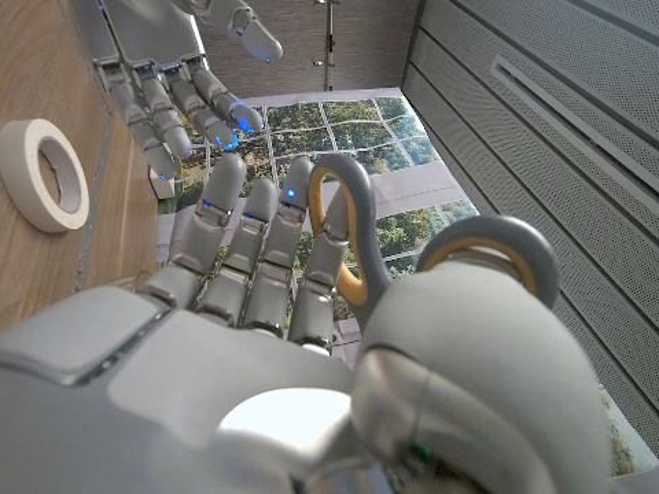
**Question:** I need to know which is nearer the camera, the spot at pixel (235, 391) or the scissors located at (350, 225).
**Answer:** the spot at pixel (235, 391)

**Question:** Tell me the distance from the viewpoint to the spot at pixel (394, 228). Answer in inches.
**Answer:** 30.6 inches

**Question:** Compare the depth of the spot at pixel (508, 87) and the spot at pixel (650, 310); which is closer to the camera?
**Answer:** the spot at pixel (650, 310)

**Question:** Estimate the true distance between the scissors located at (350, 225) and the spot at pixel (527, 69). Answer in inches.
**Answer:** 68.1 inches

**Question:** Can you estimate how far the spot at pixel (394, 228) is from the spot at pixel (106, 113)? Answer in inches.
**Answer:** 25.9 inches

